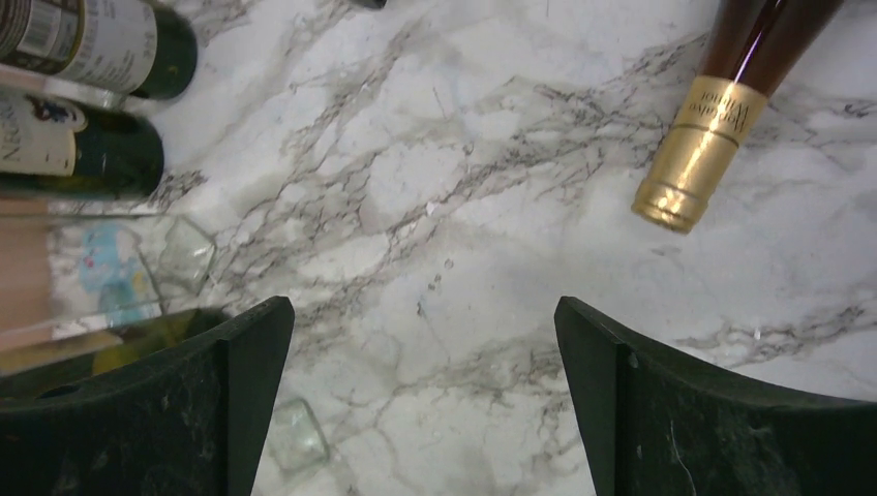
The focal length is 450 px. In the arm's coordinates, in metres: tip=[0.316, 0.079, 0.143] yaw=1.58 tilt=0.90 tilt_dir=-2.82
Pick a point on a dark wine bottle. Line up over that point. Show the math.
Dark wine bottle: at (81, 152)
Where the gripper would land: (510, 275)
Offset right in the image ≈ -0.278 m
Offset up in the image ≈ 0.083 m
Image right, in the arm's axes = (cos(yaw), sin(yaw)) = (cos(1.58), sin(1.58)) = (-0.009, 1.000)
Image up, in the arm's axes = (-sin(yaw), cos(yaw)) = (-1.000, -0.009)
Move = offset right * image right + offset up * image up = -0.278 * (-0.009, 1.000) + 0.083 * (-1.000, -0.009) = (-0.080, -0.279) m
New position = tip + move = (0.316, 0.079) + (-0.080, -0.279) = (0.236, -0.200) m
Length of the move = sqrt((-0.080)^2 + (-0.279)^2) = 0.290 m
Lined up before the move (within 0.02 m)? 0.290 >= 0.02, so no
